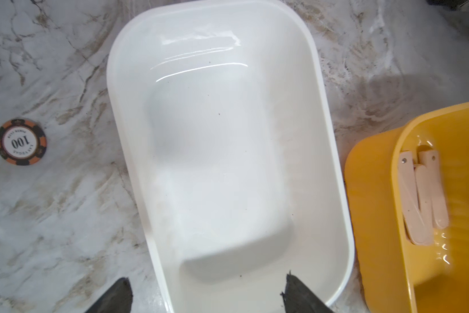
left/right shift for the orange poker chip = Left: 0.171 m
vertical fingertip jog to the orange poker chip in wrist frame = Up: 0.036 m
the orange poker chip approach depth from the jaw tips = 0.109 m
